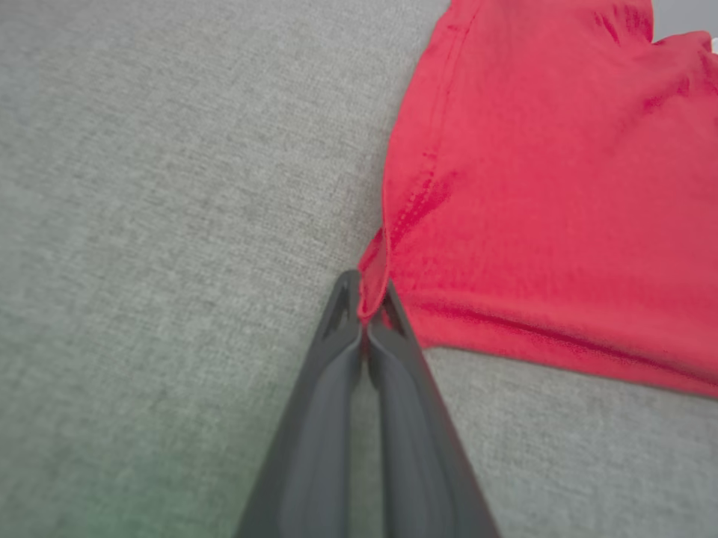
Q: How far is the spot at (89, 466) to the spot at (133, 33)? I need it in cm. A rough figure will do.
A: 14
Q: What's the spatial distance between the spot at (168, 282) and the spot at (31, 347)? I need it in cm. A rough figure will do.
A: 3
Q: Calculate the distance from the spot at (462, 210) to the spot at (275, 209). I need it in cm. A rough figure will do.
A: 6
Q: Where along the depth axis is the spot at (275, 209), counting from the camera? I need it in cm. A rough figure will do.
A: 11
Q: the spot at (133, 33) vs the spot at (168, 282), which is further away
A: spot at (133, 33)
